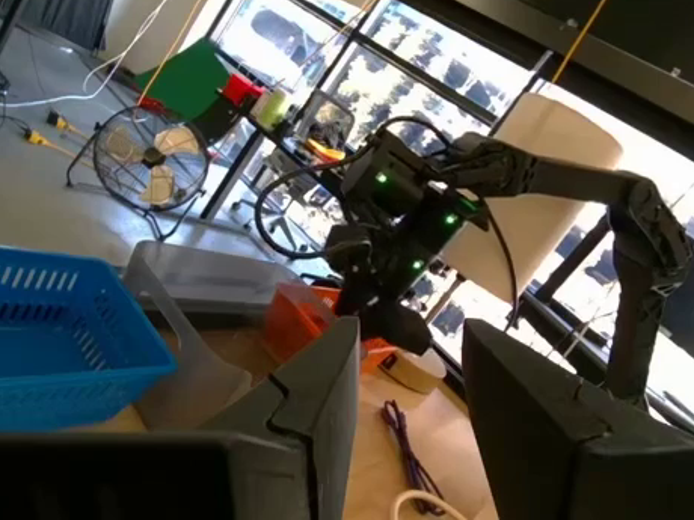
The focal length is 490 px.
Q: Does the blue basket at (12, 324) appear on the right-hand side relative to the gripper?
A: no
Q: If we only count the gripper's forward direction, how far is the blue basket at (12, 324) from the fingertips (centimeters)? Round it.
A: 19 centimeters
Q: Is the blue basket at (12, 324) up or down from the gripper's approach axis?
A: down
